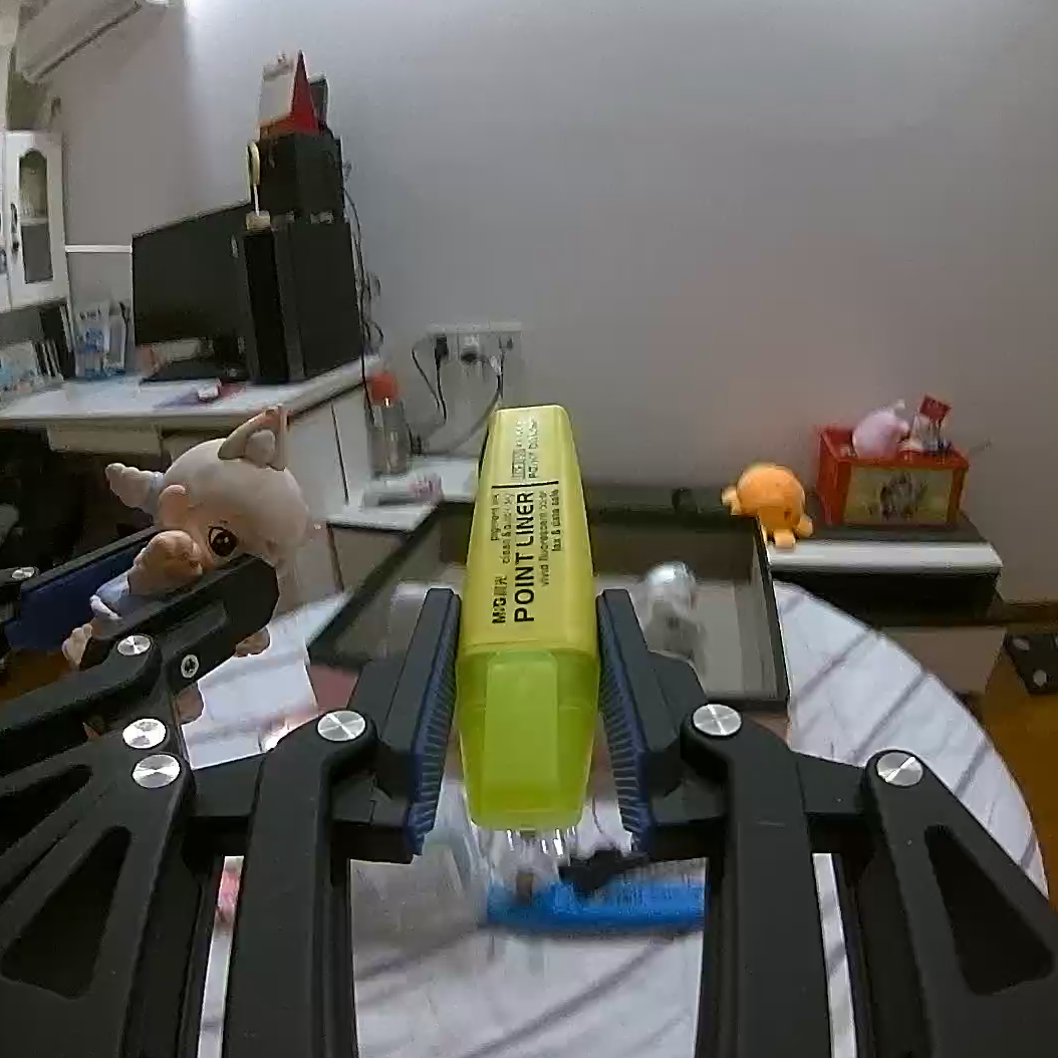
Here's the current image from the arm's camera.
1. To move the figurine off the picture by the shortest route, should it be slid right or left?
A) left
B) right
A
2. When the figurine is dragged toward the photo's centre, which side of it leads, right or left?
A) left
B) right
B
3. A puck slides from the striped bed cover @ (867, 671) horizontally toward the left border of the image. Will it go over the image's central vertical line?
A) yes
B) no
A
